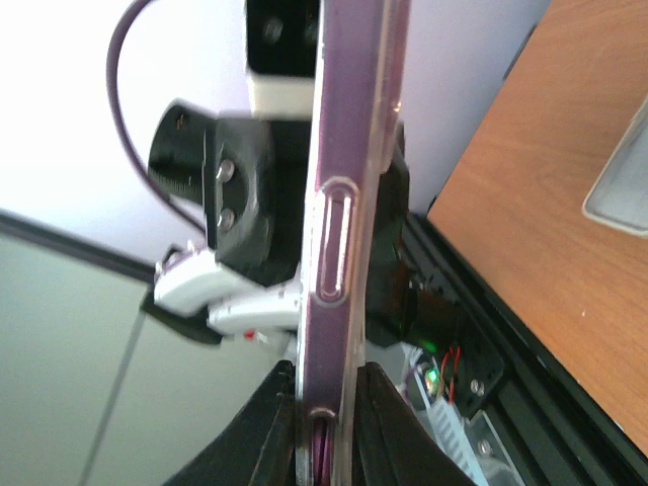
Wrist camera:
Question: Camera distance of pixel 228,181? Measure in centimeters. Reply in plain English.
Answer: The z-distance from the camera to pixel 228,181 is 18.7cm.

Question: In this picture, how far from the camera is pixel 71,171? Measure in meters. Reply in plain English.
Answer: The estimated depth of pixel 71,171 from the camera is 0.653m.

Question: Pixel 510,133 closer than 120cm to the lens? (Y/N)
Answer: Y

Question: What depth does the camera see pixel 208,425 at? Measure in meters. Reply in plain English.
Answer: Relative to the camera, pixel 208,425 sits at a depth of 1.014m.

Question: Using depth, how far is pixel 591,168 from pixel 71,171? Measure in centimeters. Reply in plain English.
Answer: Straight-line distance, pixel 591,168 to pixel 71,171: 72.7cm.

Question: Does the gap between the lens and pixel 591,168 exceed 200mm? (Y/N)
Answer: Y

